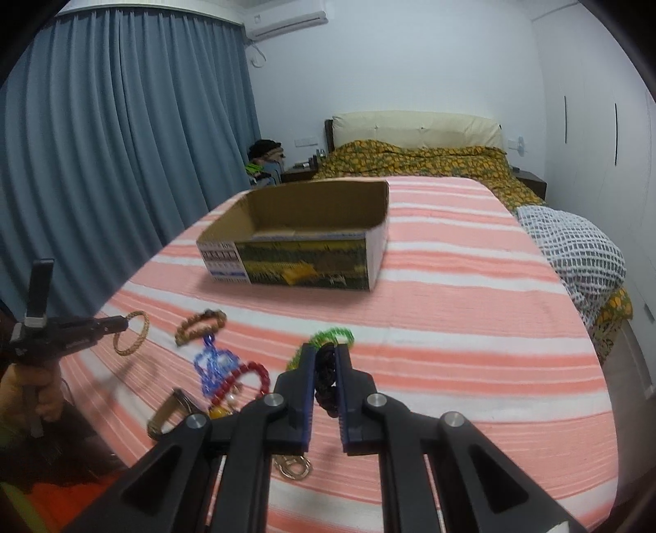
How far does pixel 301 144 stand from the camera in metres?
2.421

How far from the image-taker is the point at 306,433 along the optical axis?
65 mm

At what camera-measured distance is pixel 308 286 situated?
35.1 centimetres

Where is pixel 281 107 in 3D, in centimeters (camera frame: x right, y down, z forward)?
(-44.4, -186.0, 217.8)

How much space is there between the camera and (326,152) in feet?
7.847

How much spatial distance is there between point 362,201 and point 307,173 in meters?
2.099

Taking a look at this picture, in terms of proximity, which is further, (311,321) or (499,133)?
(499,133)

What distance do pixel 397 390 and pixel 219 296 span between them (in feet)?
0.956

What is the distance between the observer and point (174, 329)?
0.323 meters

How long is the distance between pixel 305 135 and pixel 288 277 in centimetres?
252.2

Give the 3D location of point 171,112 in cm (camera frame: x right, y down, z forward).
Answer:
(-106.1, -119.3, 122.5)

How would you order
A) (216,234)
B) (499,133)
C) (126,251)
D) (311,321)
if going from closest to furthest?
1. (311,321)
2. (216,234)
3. (126,251)
4. (499,133)

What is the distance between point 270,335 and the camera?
0.292 meters

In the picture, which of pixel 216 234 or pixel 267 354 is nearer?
pixel 267 354

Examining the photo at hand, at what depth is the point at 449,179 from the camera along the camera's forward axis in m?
0.680

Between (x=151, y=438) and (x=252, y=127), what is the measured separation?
2869 millimetres

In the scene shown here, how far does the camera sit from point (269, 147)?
236.2 centimetres
